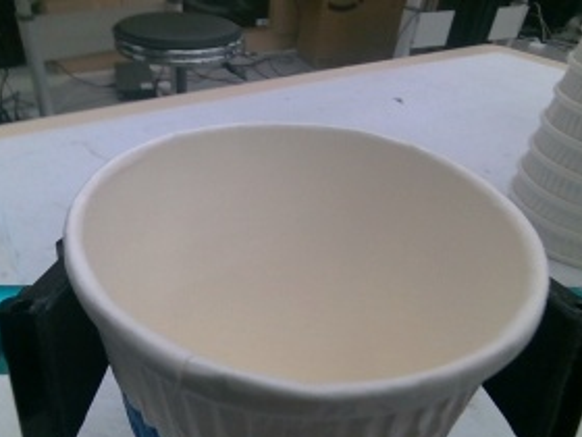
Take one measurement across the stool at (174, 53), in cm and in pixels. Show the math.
True size: about 27.7 cm
Edge pixels: (119, 53), (237, 53)
Apparent size = 237 - 119 = 118 px
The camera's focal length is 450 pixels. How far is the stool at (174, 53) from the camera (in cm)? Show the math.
Distance = focal length * true size / apparent size = 450 * 27.7 / 118 = 105.6 cm
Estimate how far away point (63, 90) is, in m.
2.172
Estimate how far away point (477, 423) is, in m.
0.163
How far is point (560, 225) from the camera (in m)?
0.229
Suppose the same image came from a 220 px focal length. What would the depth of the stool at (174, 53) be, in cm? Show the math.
Distance = focal length * true size / apparent size = 220 * 27.7 / 118 = 51.6 cm
